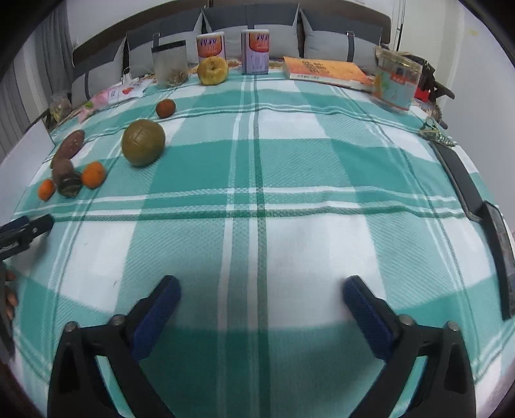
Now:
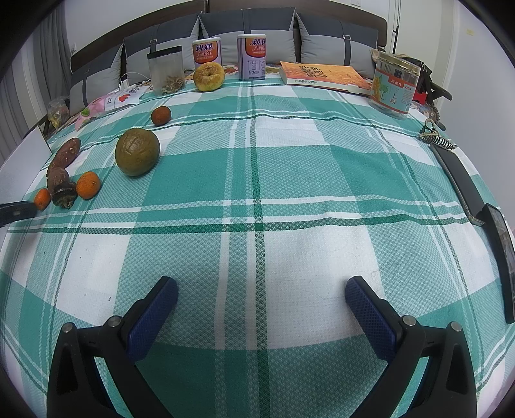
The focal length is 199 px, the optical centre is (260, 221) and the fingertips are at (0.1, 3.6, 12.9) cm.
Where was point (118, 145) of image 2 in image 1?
[124, 136]
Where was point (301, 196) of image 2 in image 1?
[301, 186]
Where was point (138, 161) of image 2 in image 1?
[144, 151]
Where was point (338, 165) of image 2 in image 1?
[338, 157]
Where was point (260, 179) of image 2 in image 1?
[263, 169]
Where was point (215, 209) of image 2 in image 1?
[219, 197]
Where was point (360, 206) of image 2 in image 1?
[359, 196]
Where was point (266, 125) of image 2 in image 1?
[269, 118]
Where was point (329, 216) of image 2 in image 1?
[328, 204]
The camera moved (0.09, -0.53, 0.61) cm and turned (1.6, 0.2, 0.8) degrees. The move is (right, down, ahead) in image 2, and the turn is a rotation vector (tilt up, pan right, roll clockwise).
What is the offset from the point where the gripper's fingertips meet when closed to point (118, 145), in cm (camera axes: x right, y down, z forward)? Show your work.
Match in image 1: (124, 136)
Lens distortion: too large to triangulate
Depth ≈ 14.8 cm
Right of the camera ≈ -14.0 cm
Down from the camera ≈ -7.5 cm
Offset = (right, down, depth) - fingertips = (-14.0, -7.5, 14.8) - (0.1, 3.6, 12.9) = (-14.1, -11.1, 1.9) cm
Between the fingers? no
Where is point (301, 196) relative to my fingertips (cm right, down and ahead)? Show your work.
Match in image 1: (301, 186)
Lens distortion: small
Corrected for the turn = (301, 186) rotated by (-1.6, -0.2, -0.8) degrees = (300, 191)
Disparity in y = 191 - 196 = -5 px, too small to triangulate
Depth ≈ 15.1 cm
Right of the camera = (x - centre x) · depth / focal length = (301 - 260) · 15.1 / 199 = 3.1 cm
Down from the camera = (y - centre y) · depth / focal length = (196 - 221) · 15.1 / 199 = -1.9 cm
Offset = (right, down, depth) - fingertips = (3.1, -1.9, 15.1) - (0.1, 3.6, 12.9) = (3.0, -5.5, 2.2) cm
Between the fingers? no
